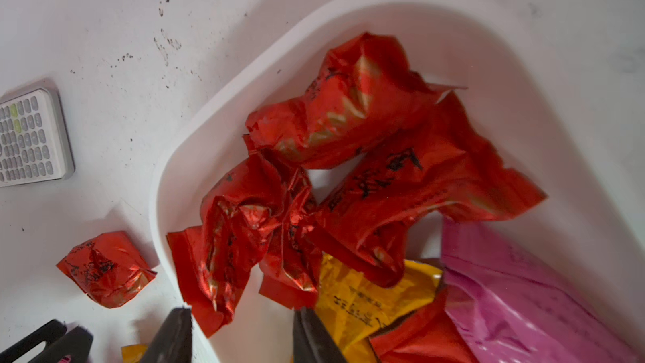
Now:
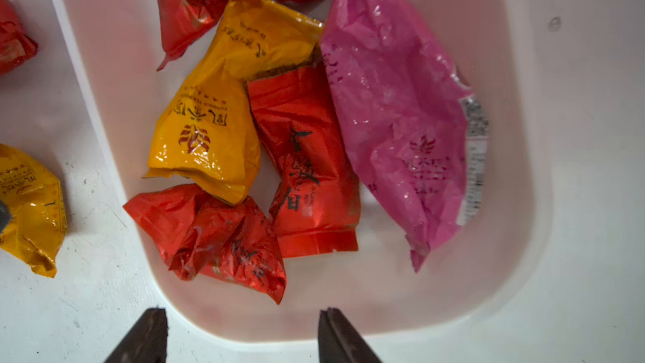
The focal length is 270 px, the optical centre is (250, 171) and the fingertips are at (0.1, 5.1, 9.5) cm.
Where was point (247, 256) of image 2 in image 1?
out of view
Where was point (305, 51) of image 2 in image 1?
[423, 299]
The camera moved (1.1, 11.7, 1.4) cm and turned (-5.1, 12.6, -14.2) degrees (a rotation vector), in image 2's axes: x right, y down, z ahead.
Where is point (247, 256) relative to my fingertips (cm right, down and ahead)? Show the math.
Match in image 1: out of view, so can't triangulate
Estimated depth ~ 13.3 cm
Right of the camera ~ -0.1 cm
Down from the camera ~ 3.9 cm
Offset = (right, down, depth) - fingertips = (-0.1, 3.9, 13.3) - (0.1, 5.1, 9.5) = (-0.2, -1.2, 3.8) cm
Would closing now pinch that exact spot? no
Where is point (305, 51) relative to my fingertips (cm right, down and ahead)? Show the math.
Match in image 1: (423, 299)
Lens distortion: small
Corrected for the turn = (423, 299) rotated by (5.1, -12.6, 14.2) degrees = (316, 287)
Disparity in y = 287 - 51 = 236 px
Pixels from centre = 287 - 171 = 116 px
Depth = (focal length * move down - pixels from centre * move ahead) / disparity = (270 * 11.7 - 116 * 1.4) / 236 = (3159 - 162.4) / 236 = 2996.6 / 236 = 12.7 cm
Right of the camera ~ 2.6 cm
Down from the camera ~ -5.3 cm
Offset = (right, down, depth) - fingertips = (2.6, -5.3, 12.7) - (0.1, 5.1, 9.5) = (2.5, -10.4, 3.2) cm
Would closing now pinch that exact spot? no
